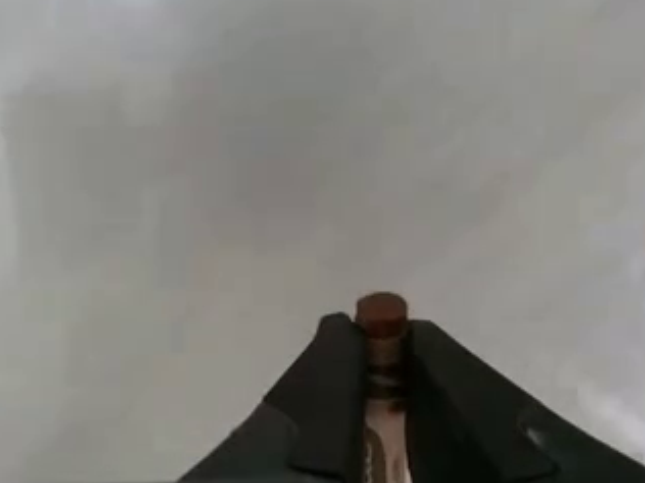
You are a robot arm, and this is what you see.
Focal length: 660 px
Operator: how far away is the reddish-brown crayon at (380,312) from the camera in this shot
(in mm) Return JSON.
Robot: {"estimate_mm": 100}
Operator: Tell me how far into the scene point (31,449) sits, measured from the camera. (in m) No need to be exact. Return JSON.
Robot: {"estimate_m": 0.15}
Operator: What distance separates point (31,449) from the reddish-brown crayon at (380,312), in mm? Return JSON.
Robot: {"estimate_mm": 96}
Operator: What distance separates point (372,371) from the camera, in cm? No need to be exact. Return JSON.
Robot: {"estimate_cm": 9}
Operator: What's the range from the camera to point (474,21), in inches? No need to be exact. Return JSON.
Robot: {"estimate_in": 5}
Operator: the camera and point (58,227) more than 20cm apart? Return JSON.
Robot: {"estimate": false}
